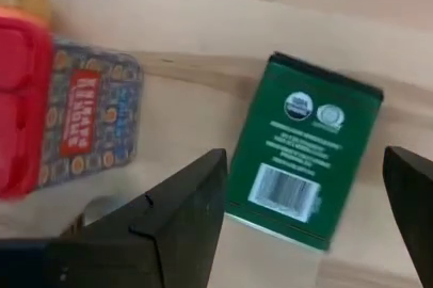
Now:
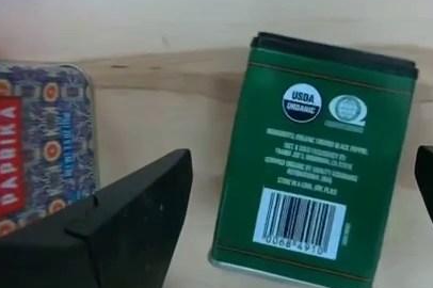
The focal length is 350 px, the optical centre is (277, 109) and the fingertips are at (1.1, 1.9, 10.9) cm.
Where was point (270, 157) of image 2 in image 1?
[269, 141]
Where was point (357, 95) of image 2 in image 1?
[339, 106]
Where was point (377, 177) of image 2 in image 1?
[344, 167]
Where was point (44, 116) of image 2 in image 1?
[110, 89]
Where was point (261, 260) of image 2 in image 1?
[252, 215]
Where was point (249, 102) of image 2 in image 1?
[260, 101]
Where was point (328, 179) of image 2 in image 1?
[309, 163]
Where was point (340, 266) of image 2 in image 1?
[309, 227]
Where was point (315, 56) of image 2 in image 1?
[312, 74]
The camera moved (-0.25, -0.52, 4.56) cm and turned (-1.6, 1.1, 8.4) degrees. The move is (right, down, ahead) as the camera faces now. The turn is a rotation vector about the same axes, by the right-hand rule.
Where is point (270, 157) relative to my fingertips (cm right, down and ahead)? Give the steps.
Same point in image 1: (269, 141)
Lens distortion: small
Corrected for the turn = (269, 141) rotated by (1.6, -1.1, -8.4) degrees = (266, 133)
Parallax in y = 133 - 157 = -24 px
Pixels from centre = 133 - 109 = 24 px
Depth = (focal length * move down - pixels from centre * move ahead) / parallax = (350 * (-0.52) - 24 * 4.56) / (-24) = (-182 - 109.44) / (-24) = -291.44 / (-24) = 12.1 cm
Right of the camera = (x - centre x) * depth / focal length = (270 - 277) * 12.1 / 350 = -0.2 cm
Down from the camera = (y - centre y) * depth / focal length = (157 - 109) * 12.1 / 350 = 1.7 cm
Offset = (right, down, depth) - fingertips = (-0.2, 1.7, 12.1) - (1.1, 1.9, 10.9) = (-1.3, -0.2, 1.2) cm
Between the fingers? maybe
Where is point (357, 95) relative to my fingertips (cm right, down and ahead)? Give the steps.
Same point in image 1: (339, 106)
Lens distortion: small
Corrected for the turn = (339, 106) rotated by (1.6, -1.1, -8.4) degrees = (330, 88)
Parallax in x = 330 - 357 = -27 px
Pixels from centre = 330 - 277 = 53 px
Depth = (focal length * move right - pixels from centre * move ahead) / parallax = (350 * (-0.25) - 53 * 4.56) / (-27) = (-87.5 - 241.68) / (-27) = -329.18 / (-27) = 12.2 cm
Right of the camera = (x - centre x) * depth / focal length = (357 - 277) * 12.2 / 350 = 2.8 cm
Down from the camera = (y - centre y) * depth / focal length = (95 - 109) * 12.2 / 350 = -0.5 cm
Offset = (right, down, depth) - fingertips = (2.8, -0.5, 12.2) - (1.1, 1.9, 10.9) = (1.7, -2.4, 1.3) cm
Between the fingers? no
